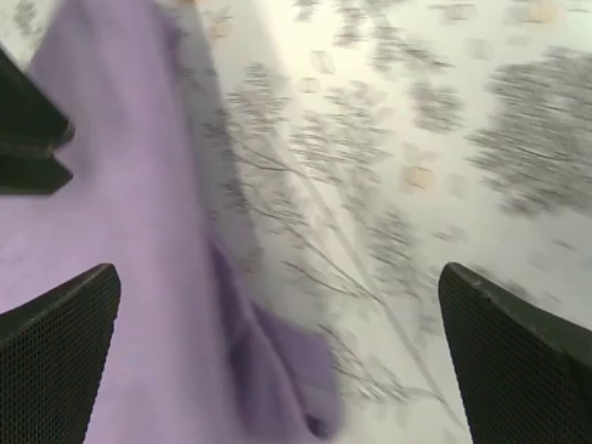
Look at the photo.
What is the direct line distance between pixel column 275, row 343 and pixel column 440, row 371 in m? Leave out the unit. 0.07
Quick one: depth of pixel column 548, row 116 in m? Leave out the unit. 0.20
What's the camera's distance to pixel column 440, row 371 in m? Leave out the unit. 0.21
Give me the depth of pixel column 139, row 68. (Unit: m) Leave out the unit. 0.24
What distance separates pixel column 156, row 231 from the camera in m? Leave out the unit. 0.23
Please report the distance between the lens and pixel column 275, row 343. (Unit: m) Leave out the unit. 0.24
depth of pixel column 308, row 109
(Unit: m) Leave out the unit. 0.24
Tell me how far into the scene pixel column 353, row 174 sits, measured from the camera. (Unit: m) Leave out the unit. 0.23
